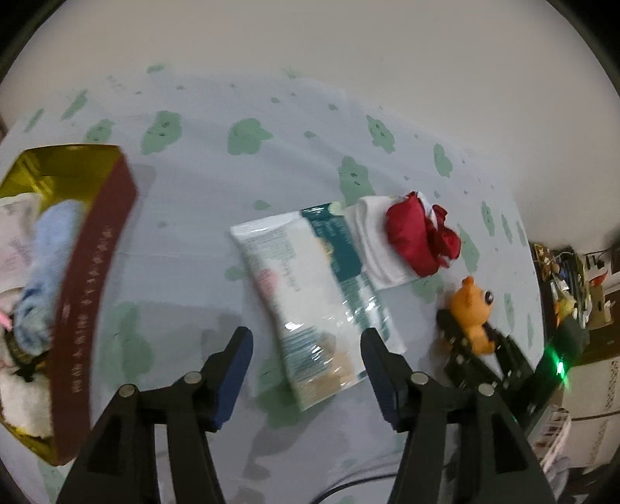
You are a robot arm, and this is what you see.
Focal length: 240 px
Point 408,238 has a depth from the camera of 0.17 m.
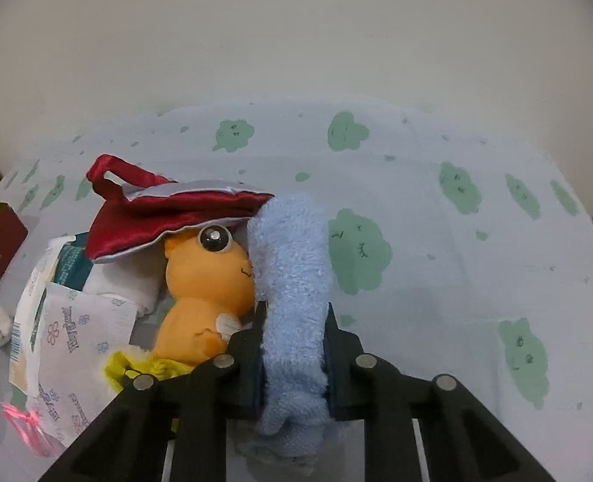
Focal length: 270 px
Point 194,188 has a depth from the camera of 0.13 m.
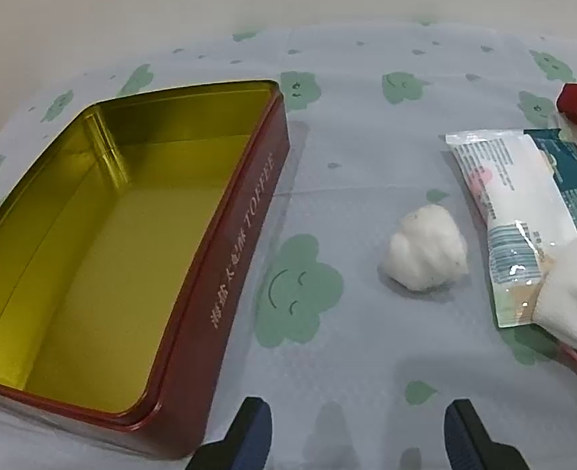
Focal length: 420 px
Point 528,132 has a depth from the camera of 0.24 m.
